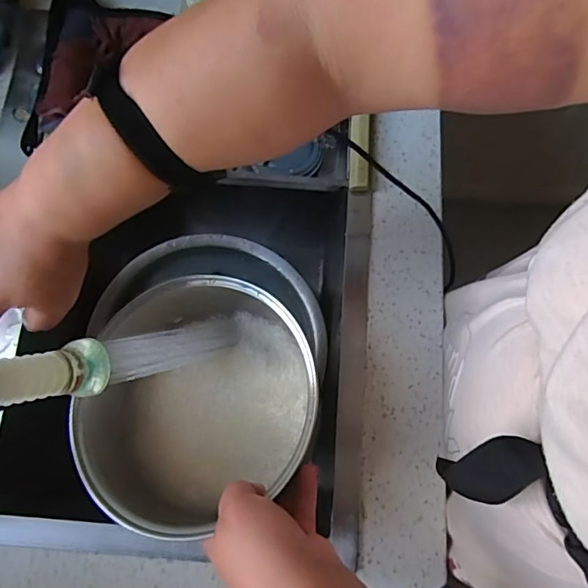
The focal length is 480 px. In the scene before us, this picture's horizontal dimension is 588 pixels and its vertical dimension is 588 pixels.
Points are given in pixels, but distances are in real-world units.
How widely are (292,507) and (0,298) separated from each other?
0.853 feet

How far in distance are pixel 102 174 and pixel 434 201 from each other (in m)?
0.359

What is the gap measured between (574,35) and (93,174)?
0.771 feet

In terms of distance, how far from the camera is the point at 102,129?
0.263m

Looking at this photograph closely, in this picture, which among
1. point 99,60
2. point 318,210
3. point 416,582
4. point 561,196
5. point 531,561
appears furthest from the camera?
point 318,210

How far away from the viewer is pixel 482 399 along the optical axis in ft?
1.065

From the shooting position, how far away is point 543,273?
0.246 metres

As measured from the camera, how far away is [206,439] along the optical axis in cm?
45.7

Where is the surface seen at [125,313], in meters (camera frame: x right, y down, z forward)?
(-0.151, 0.017, 0.429)

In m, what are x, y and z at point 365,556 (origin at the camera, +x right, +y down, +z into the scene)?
(0.064, 0.236, 0.432)

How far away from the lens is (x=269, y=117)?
0.796 feet

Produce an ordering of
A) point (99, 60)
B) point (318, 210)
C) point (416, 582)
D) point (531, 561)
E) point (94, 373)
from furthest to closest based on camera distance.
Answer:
point (318, 210) → point (99, 60) → point (416, 582) → point (94, 373) → point (531, 561)

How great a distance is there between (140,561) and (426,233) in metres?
0.414

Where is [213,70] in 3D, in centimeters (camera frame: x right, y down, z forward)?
(-3.8, -10.6, 22.7)

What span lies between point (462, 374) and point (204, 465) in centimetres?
25.0

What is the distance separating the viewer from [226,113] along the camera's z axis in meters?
0.238

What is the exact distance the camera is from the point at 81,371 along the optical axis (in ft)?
1.068

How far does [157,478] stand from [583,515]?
35.2 centimetres

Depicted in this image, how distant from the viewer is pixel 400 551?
1.420 ft

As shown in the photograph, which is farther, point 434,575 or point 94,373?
point 434,575

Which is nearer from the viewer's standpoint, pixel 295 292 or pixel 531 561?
pixel 531 561

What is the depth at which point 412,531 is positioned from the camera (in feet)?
1.419
